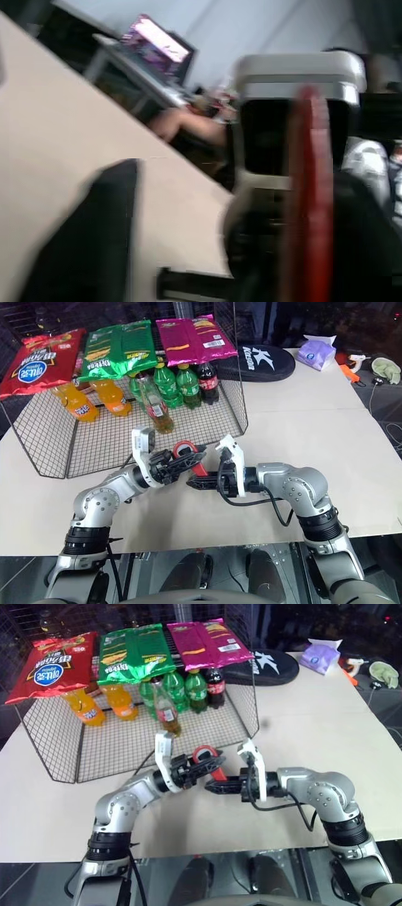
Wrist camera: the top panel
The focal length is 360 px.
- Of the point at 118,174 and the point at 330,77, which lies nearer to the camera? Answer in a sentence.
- Measured from the camera, the closer of the point at 118,174 and the point at 330,77 is the point at 118,174.
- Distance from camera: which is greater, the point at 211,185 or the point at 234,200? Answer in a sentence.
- Seen from the camera, of the point at 211,185 and the point at 234,200 the further one is the point at 211,185.
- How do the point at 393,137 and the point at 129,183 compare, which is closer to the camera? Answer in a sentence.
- Measured from the camera, the closer of the point at 393,137 and the point at 129,183 is the point at 129,183.
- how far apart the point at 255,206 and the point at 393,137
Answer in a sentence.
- Measured point to point, the point at 255,206 and the point at 393,137 are 57mm apart.
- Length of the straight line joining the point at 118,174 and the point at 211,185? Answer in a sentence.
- The point at 211,185 lies at a distance from the point at 118,174 of about 511mm.
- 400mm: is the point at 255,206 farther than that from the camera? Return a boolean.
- False
